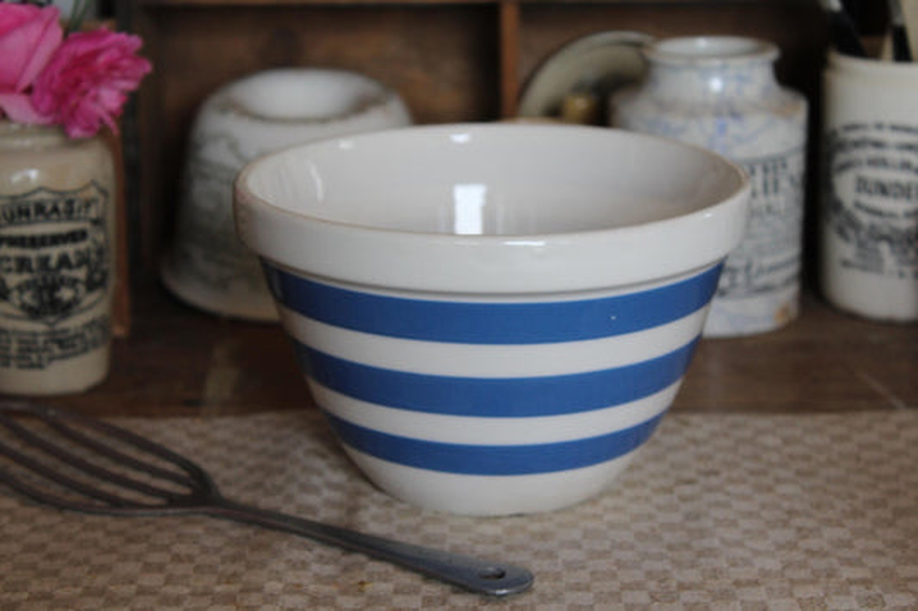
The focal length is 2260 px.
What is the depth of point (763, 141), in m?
0.940
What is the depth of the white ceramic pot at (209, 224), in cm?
96.8
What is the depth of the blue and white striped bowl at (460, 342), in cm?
72.6
